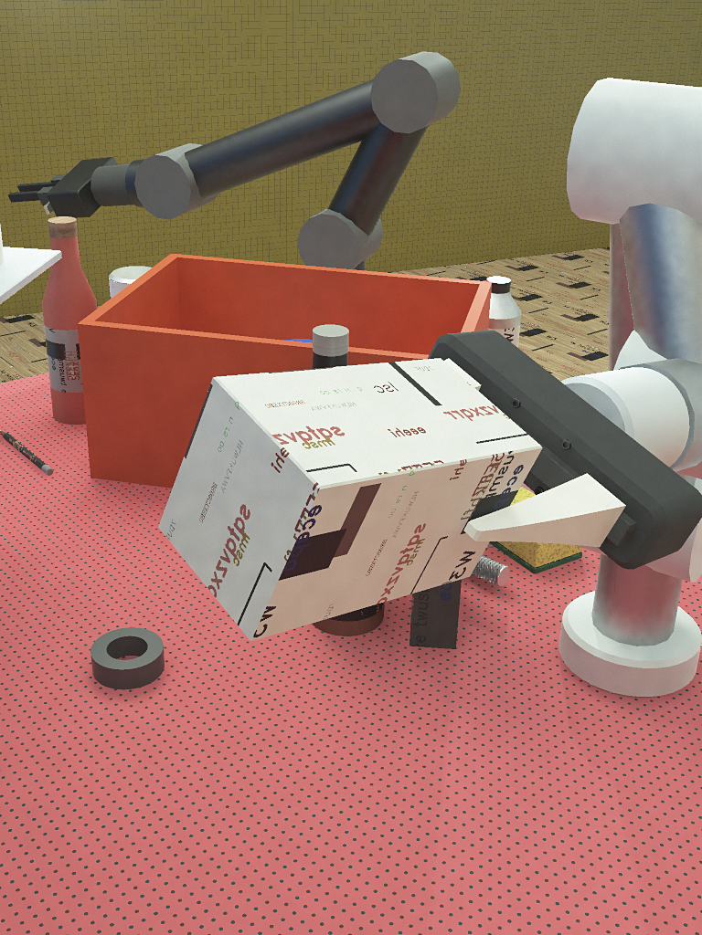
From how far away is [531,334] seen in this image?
148.08 inches

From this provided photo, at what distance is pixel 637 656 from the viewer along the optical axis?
87.0 cm

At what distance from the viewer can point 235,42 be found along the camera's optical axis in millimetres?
3737

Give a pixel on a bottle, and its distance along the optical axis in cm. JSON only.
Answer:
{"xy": [63, 320], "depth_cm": 125.0}

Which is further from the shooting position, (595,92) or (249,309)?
(249,309)

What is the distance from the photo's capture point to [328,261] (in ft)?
5.07

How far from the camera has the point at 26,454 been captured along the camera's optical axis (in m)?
1.22

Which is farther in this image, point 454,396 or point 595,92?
point 595,92

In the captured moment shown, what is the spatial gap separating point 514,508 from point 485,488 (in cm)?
3.0

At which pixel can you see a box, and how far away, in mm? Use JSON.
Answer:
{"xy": [339, 488], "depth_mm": 392}

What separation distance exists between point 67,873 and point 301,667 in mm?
257

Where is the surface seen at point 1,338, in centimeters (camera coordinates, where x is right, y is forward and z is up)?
(-111.2, 360.1, 41.1)

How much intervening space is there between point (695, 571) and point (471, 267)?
12.191ft

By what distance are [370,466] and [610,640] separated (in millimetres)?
535

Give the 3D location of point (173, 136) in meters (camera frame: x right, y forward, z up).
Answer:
(-0.593, 3.778, 1.106)

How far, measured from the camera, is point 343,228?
1516 mm

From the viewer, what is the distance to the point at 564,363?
11.573 feet

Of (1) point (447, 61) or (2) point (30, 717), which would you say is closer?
(2) point (30, 717)

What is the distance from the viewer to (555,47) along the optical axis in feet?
13.97
